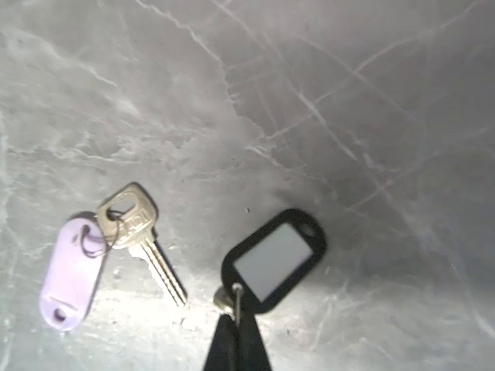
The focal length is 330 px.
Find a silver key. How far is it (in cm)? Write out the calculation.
Position in the image: (129, 230)
Edge pixels: (112, 196), (185, 302)
Span in pixels = √((185 - 112)² + (302 - 196)²) = 129 px
Physical span ≈ 5.3 cm
Distance from the camera = focal length × physical span / span in pixels = 330 × 5.3 / 129 = 13.6 cm
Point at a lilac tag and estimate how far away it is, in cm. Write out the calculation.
Position in the image: (80, 246)
Edge pixels: (57, 328), (89, 218)
Span in pixels = √((89 - 57)² + (328 - 218)²) = 115 px
Physical span ≈ 5.0 cm
Distance from the camera = focal length × physical span / span in pixels = 330 × 5.0 / 115 = 14.3 cm
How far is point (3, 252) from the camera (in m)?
0.151
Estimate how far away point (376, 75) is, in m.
0.131
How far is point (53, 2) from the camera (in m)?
0.146
